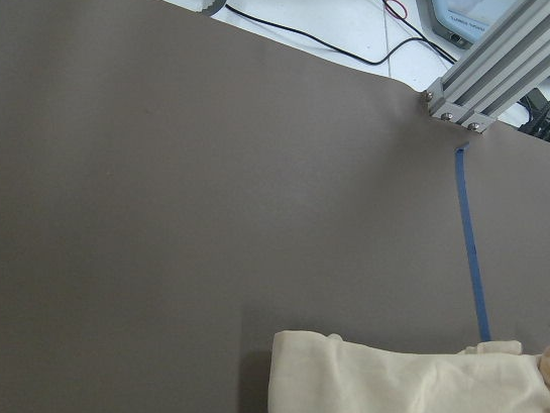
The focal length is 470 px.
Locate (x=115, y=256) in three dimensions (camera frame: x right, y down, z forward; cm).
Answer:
(-9.4, 3.0, 28.1)

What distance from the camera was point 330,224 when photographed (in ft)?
1.147

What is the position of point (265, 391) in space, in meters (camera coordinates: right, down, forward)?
(-0.005, 0.109, 0.279)

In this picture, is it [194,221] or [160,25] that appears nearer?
[194,221]

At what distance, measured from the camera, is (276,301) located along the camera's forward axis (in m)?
0.306

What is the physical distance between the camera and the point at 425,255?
1.213 feet

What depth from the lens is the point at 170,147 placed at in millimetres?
328

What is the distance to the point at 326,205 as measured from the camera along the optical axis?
356mm

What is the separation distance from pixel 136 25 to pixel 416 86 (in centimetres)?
41.3

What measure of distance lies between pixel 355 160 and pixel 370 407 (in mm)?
190

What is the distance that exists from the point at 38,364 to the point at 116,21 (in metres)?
0.250

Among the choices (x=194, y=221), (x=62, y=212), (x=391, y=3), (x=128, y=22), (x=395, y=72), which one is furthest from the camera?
(x=391, y=3)

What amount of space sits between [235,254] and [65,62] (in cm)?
17.9

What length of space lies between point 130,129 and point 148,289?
4.43 inches

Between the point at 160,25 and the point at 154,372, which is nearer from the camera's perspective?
the point at 154,372

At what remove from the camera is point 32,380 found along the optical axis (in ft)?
0.785

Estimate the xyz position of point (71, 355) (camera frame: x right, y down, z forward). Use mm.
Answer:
(-106, 78, 250)

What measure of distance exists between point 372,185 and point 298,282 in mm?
114

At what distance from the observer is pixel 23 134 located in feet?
0.964

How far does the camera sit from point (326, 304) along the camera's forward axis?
1.045 feet

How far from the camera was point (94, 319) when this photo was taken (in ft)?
0.860

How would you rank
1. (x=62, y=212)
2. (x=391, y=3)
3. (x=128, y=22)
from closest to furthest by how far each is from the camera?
1. (x=62, y=212)
2. (x=128, y=22)
3. (x=391, y=3)

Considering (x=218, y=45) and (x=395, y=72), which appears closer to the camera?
(x=218, y=45)
